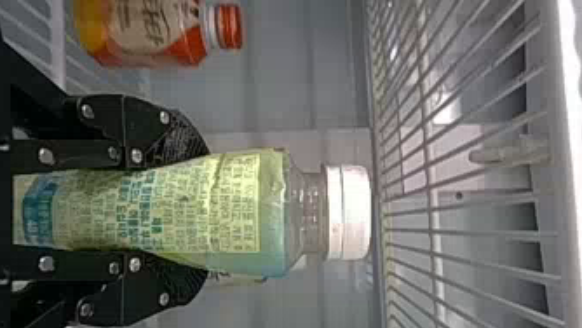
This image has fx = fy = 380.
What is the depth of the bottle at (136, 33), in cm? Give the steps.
True span ~ 12.7 cm
Opposite edges: (77, 33), (241, 33)
Apparent span = 241 - 77 = 164 px
Distance from the camera = focal length * true span / apparent span = 380 * 12.7 / 164 = 29.4 cm
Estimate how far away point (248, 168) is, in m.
0.140
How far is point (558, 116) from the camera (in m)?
0.134
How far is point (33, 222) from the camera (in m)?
0.144
